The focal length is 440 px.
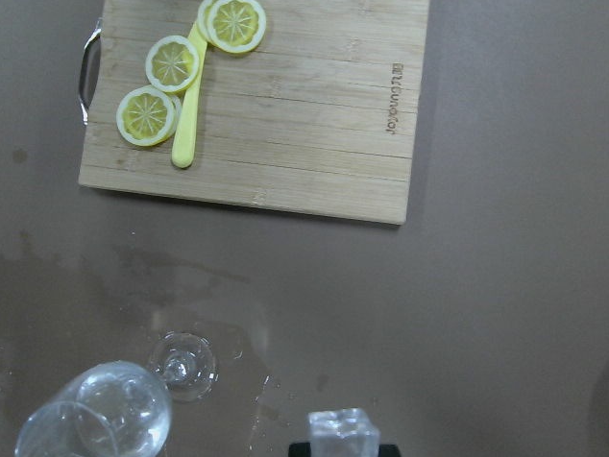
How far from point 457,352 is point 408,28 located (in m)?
0.320

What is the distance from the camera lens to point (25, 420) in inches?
17.96

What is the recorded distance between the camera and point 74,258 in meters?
0.462

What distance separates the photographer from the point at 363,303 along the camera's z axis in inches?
17.30

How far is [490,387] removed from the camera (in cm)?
42.6

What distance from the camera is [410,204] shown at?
441mm

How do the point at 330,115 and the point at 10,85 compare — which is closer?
the point at 330,115

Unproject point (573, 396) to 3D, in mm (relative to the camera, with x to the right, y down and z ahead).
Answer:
(256, 160, 421)

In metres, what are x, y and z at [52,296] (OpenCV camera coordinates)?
(-0.262, 0.070, 0.461)

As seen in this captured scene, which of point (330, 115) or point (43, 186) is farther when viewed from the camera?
point (43, 186)

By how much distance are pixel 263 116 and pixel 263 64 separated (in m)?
0.052

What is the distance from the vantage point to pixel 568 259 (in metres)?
0.428

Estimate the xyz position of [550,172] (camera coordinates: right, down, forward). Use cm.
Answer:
(24.1, -5.5, 43.3)

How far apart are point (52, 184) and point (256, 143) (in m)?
0.224

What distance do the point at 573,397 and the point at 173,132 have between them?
18.27 inches

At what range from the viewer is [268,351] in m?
0.443

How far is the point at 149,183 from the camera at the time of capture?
0.444 metres

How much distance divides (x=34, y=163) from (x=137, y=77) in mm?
147

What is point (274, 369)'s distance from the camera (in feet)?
1.451

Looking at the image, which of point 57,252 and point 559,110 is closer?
point 559,110

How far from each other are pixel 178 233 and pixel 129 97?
143mm
